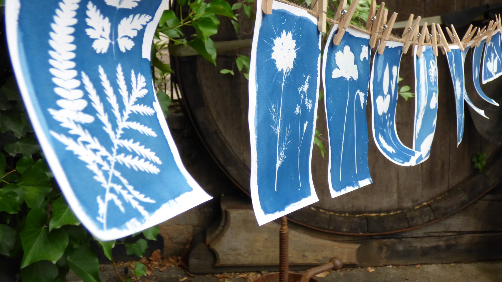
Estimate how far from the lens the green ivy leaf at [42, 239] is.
67.0 centimeters
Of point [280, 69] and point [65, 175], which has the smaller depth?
Point [65, 175]
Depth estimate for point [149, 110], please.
51.2 centimeters
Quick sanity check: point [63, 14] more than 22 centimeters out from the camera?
Yes
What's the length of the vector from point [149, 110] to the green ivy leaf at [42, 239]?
26.0 centimeters
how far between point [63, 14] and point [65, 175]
11.3 centimeters
